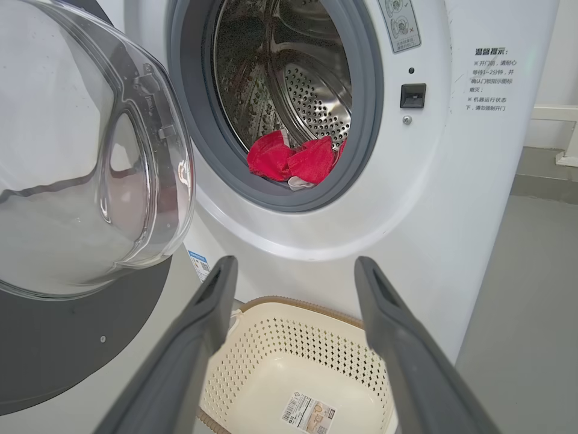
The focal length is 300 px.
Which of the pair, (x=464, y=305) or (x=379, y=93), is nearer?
(x=379, y=93)

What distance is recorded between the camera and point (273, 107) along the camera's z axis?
0.631m

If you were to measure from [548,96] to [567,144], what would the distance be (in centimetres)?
15.9

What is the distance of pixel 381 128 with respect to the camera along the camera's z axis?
1.058 ft

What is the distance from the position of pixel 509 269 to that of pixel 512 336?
0.192 m

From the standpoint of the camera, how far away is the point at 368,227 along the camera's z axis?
15.47 inches

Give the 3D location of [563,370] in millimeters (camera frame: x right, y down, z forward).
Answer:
(466, 260, 484)

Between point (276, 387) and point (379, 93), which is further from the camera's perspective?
point (276, 387)

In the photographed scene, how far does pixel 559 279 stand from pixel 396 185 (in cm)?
58.2

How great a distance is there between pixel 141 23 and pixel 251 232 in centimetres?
37.3

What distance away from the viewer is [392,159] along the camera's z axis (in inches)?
13.12

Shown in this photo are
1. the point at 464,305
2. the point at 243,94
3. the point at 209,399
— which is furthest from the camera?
the point at 243,94

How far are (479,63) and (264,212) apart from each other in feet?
1.185

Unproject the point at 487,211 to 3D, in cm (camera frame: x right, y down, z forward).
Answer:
(19.3, -0.5, 28.6)

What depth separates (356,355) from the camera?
0.490m

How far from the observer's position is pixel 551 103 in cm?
87.8

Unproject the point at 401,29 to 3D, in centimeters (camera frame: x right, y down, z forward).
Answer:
(10.3, -17.0, 26.4)

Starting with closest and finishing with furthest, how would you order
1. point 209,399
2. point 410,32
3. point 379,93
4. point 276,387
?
point 410,32, point 379,93, point 209,399, point 276,387

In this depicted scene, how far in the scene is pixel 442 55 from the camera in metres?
0.255

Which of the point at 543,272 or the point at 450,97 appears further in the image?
the point at 543,272

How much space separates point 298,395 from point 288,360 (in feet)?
0.229

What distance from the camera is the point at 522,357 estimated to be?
514 millimetres

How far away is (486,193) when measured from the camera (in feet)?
0.913
